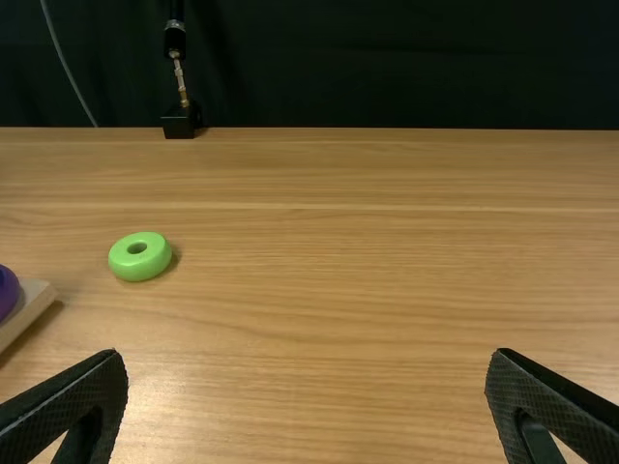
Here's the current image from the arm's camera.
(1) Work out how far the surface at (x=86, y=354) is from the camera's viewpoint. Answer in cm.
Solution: ~26.9 cm
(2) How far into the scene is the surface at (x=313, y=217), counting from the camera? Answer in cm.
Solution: ~40.2 cm
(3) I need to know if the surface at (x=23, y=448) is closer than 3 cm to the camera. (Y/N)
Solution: N
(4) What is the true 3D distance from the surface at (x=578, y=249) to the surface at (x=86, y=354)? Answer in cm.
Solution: ~43.1 cm
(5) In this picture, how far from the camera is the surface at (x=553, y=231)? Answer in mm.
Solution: ~373 mm
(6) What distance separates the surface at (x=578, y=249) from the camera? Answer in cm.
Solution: ~35.0 cm
